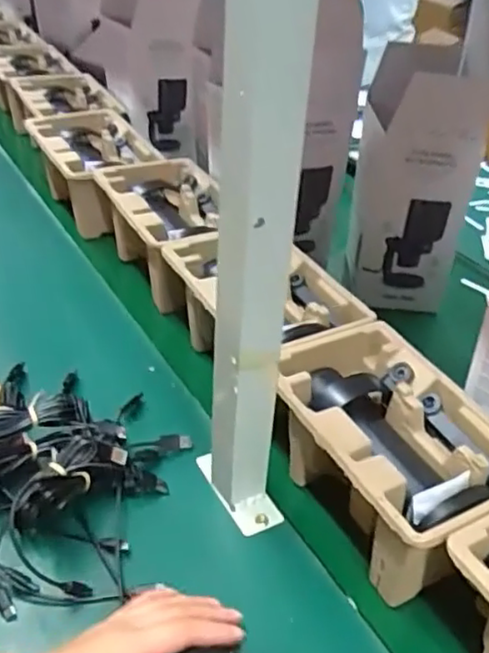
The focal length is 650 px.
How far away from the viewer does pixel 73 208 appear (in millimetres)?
1049

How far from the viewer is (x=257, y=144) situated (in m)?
0.492

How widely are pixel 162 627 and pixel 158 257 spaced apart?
47.5cm

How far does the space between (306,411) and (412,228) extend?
0.353 meters

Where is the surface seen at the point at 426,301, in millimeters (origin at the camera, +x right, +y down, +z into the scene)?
(239, -32, 844)

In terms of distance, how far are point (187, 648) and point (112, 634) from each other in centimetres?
5.0

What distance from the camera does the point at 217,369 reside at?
0.617m

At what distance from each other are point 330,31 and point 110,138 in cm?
42.7

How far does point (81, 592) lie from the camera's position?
0.495 meters

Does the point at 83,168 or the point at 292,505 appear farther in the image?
the point at 83,168

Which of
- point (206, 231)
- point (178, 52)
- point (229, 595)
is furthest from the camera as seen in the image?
point (178, 52)

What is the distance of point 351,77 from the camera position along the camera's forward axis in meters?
0.750

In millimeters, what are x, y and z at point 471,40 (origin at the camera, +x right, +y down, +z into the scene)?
(257, -322, 736)

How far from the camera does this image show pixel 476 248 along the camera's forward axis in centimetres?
100.3

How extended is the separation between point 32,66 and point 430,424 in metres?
1.163

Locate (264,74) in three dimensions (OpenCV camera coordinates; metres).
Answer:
(0.014, -0.166, 0.436)

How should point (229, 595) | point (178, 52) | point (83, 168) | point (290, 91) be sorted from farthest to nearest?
1. point (178, 52)
2. point (83, 168)
3. point (229, 595)
4. point (290, 91)

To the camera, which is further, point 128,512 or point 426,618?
point 128,512

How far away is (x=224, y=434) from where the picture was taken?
0.618m

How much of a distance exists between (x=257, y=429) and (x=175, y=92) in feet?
2.440

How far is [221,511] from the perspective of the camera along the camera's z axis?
57.2 cm

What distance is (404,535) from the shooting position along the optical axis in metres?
0.449

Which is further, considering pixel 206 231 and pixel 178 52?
pixel 178 52
